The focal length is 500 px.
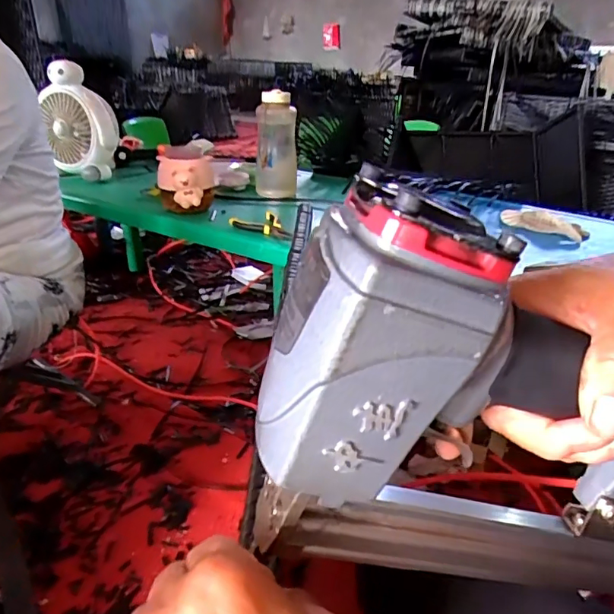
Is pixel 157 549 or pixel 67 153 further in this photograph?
pixel 67 153

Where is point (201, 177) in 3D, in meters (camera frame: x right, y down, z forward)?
(-0.237, -0.292, 1.126)

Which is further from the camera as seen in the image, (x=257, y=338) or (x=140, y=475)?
(x=257, y=338)

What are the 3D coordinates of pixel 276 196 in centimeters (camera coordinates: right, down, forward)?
(-8.0, -29.6, 133.7)

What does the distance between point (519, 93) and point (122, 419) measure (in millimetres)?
2266

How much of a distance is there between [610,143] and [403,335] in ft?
7.815

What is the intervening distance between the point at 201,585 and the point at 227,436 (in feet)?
3.516

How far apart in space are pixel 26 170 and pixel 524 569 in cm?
103.8

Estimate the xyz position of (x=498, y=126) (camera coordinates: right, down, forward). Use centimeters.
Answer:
(90.7, -85.3, 236.3)

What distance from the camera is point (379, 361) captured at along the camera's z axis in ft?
0.473

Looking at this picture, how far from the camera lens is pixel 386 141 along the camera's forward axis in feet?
5.497

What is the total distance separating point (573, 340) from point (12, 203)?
40.17 inches

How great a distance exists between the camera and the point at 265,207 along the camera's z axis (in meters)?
1.261

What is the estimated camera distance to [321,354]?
0.145 metres

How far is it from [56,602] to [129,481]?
0.867ft

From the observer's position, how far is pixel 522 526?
0.236m

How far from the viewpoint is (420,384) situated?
0.153 m

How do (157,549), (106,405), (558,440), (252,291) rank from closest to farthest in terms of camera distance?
(558,440) < (157,549) < (106,405) < (252,291)

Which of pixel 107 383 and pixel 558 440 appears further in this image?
pixel 107 383

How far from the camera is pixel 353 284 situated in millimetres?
137

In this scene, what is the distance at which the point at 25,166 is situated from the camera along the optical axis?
0.950m

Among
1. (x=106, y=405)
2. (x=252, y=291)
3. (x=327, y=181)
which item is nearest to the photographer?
(x=106, y=405)

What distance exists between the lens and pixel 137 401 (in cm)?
132.6
